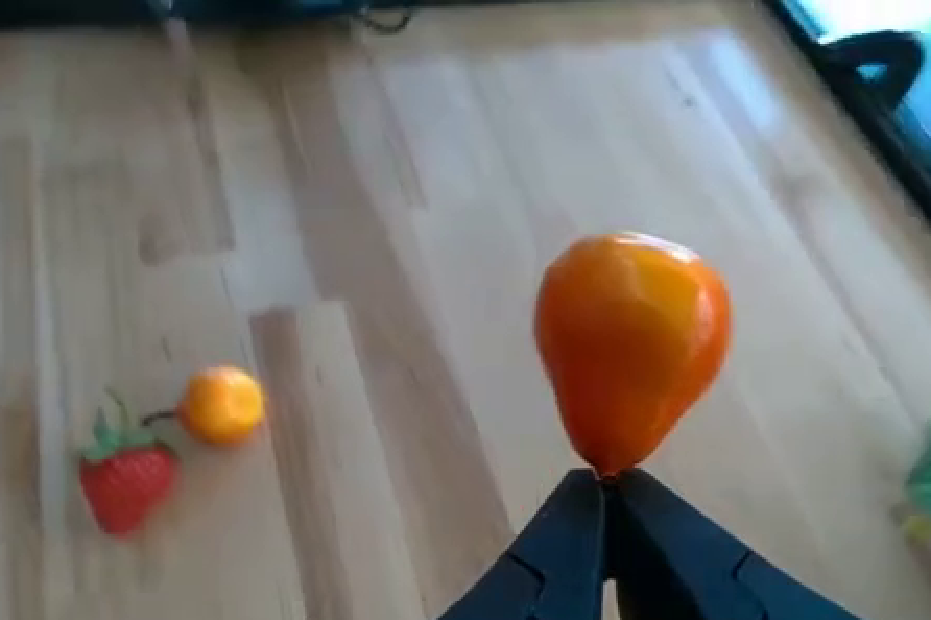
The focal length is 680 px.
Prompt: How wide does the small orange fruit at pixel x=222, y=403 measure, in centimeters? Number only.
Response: 3.4

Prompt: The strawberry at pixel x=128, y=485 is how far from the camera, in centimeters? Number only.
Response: 25.0

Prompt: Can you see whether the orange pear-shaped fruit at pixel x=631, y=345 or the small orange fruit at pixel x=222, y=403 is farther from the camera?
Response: small orange fruit

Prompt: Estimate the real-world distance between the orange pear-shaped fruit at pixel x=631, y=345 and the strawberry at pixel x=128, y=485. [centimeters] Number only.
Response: 23.3

